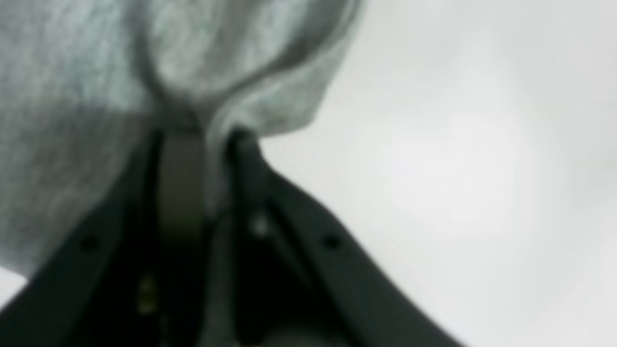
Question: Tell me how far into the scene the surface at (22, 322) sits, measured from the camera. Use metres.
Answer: roughly 0.061m

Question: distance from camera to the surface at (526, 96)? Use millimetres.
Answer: roughly 164mm

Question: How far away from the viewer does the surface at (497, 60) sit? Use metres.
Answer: roughly 0.161m

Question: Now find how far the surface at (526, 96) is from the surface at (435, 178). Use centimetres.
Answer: roughly 3.3cm

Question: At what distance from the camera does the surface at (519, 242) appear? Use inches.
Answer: roughly 6.7in

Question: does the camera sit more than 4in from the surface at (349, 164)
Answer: yep

